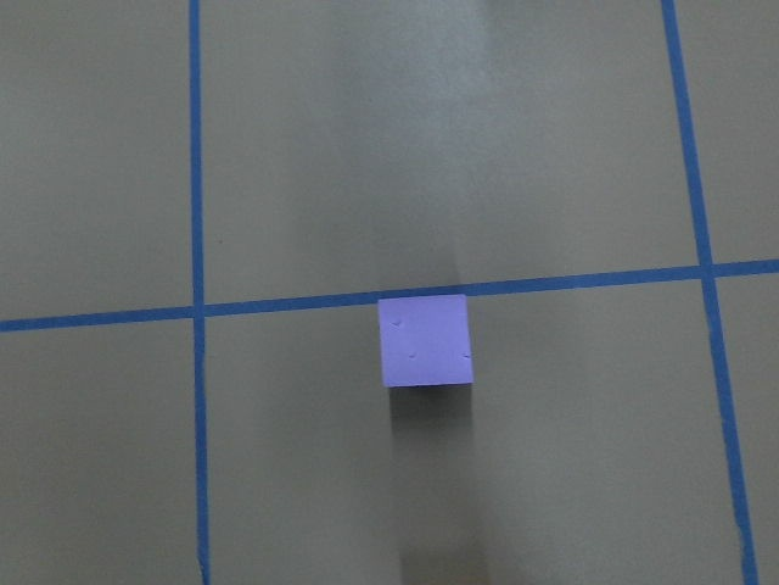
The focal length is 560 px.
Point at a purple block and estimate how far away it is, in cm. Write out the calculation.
Pixel: (426, 340)
Edges: (381, 343), (469, 338)
Span in pixels = sqrt((469 - 381)^2 + (343 - 338)^2) = 88 px
Actual span: about 6.0 cm
Depth = focal length * actual span / span in pixels = 560 * 6.0 / 88 = 38.2 cm
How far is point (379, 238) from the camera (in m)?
0.459
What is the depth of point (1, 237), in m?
0.503
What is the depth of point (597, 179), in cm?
44.3
